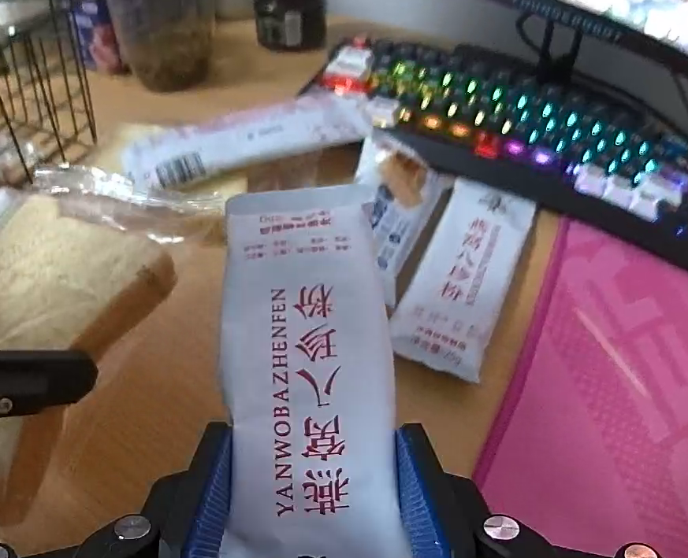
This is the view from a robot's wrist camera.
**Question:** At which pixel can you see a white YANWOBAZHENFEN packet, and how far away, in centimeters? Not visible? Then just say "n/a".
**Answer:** (311, 389), 12.2 centimetres

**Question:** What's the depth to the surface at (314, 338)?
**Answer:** 13.0 centimetres

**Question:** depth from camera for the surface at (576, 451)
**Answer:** 18.6 centimetres

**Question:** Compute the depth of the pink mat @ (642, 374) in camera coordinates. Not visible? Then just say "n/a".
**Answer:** 21.0 centimetres

